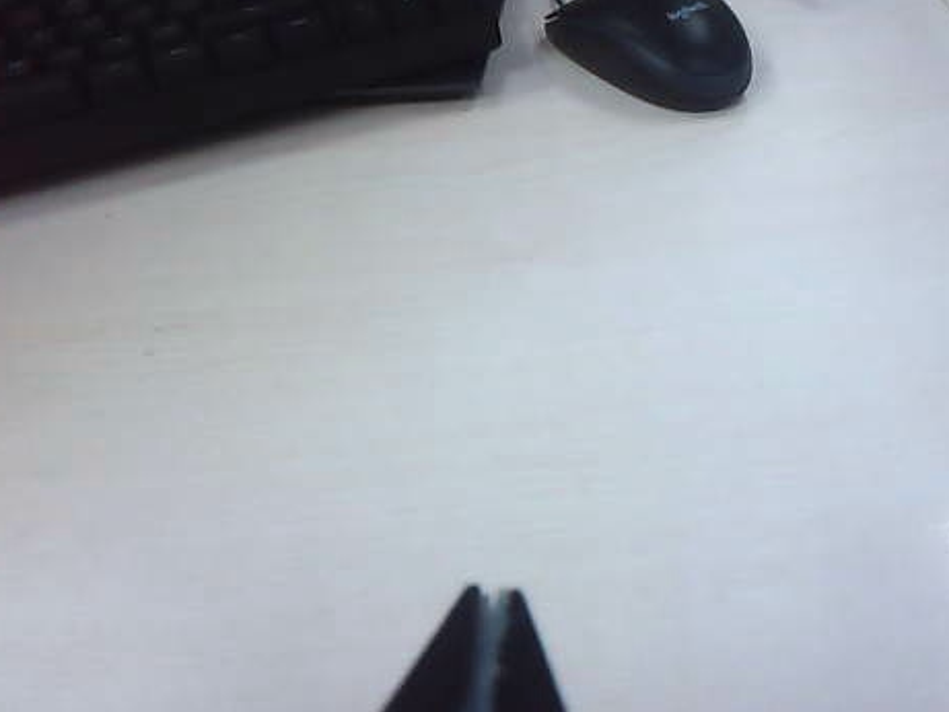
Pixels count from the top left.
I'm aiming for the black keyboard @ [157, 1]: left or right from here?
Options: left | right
left
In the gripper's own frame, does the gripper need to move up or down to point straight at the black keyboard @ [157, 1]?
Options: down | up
down
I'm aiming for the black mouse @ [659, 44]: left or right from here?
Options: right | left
right
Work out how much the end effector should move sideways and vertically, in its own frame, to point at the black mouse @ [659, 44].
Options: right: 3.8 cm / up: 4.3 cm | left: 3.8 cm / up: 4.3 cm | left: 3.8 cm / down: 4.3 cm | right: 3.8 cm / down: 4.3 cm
right: 3.8 cm / down: 4.3 cm
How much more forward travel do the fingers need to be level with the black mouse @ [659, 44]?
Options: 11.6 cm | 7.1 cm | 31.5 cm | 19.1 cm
31.5 cm
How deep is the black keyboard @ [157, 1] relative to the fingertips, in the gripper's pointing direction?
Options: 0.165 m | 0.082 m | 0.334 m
0.334 m
